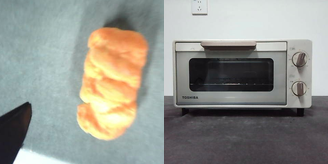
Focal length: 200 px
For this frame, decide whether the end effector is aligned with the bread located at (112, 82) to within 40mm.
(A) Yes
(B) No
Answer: A
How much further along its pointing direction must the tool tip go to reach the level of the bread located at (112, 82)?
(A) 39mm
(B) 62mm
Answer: B
